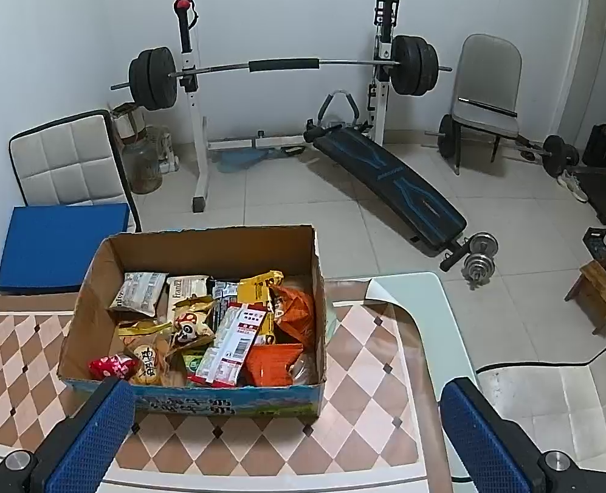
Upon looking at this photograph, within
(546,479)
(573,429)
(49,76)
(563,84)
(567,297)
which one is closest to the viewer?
(546,479)

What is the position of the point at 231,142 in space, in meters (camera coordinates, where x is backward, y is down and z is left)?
(-2.094, -0.602, 0.408)

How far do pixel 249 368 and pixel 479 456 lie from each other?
398 millimetres

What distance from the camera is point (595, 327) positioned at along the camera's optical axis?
132.9cm

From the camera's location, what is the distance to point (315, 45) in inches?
72.21

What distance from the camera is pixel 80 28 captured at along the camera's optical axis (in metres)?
1.311

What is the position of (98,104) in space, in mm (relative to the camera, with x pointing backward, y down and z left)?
(-1617, -742, 1024)

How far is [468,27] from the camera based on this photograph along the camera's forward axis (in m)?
1.765

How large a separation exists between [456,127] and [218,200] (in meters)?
1.402

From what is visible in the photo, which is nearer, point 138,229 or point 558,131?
point 138,229

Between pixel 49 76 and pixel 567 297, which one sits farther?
pixel 567 297

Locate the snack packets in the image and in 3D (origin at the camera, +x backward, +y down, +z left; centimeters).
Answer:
(221, 335), at (-48.0, 11.6, 10.7)

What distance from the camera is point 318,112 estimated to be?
2.103 m

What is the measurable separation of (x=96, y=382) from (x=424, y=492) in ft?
1.382

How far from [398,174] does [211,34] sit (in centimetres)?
121.4

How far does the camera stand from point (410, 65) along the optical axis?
5.141 ft

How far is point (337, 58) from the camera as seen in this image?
1896 millimetres

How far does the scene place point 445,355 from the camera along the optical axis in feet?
1.712
